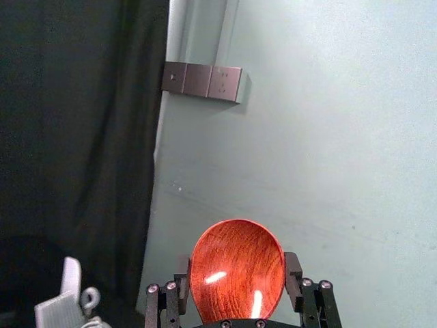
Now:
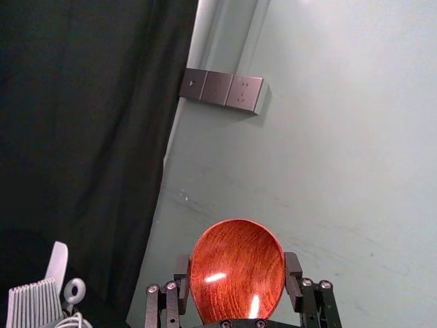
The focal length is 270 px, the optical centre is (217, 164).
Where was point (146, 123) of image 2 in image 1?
[132, 120]
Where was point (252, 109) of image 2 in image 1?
[234, 99]
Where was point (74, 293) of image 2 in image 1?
[89, 299]
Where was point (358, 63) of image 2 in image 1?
[331, 48]
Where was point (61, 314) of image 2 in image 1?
[81, 320]
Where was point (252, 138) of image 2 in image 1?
[236, 127]
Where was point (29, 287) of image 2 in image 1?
[51, 302]
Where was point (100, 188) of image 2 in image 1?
[96, 187]
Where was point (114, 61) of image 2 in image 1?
[93, 63]
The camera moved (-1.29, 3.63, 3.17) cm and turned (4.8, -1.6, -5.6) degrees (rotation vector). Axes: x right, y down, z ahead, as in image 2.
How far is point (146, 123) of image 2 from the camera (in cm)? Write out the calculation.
Match in image 1: (132, 120)
Lens distortion: small
Without the rotation = (132, 120) rotated by (-4.8, 1.6, 5.6) degrees = (145, 136)
Parallax in y = 136 − 123 = 13 px
Pixels from centre = 136 − 164 = -28 px
Depth = (focal length × move down − pixels from centre × move ahead) / parallax = (270 × 3.63 − (-28) × 3.17) / 13 = (980.1 − (-88.76)) / 13 = 1068.86 / 13 = 82.2 cm
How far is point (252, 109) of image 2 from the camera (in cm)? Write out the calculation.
Match in image 1: (234, 99)
Lens distortion: small
Without the rotation = (234, 99) rotated by (-4.8, 1.6, 5.6) degrees = (246, 125)
Parallax in y = 125 − 109 = 16 px
Pixels from centre = 125 − 164 = -39 px
Depth = (focal length × move down − pixels from centre × move ahead) / parallax = (270 × 3.63 − (-39) × 3.17) / 16 = (980.1 − (-123.63)) / 16 = 1103.73 / 16 = 69.0 cm
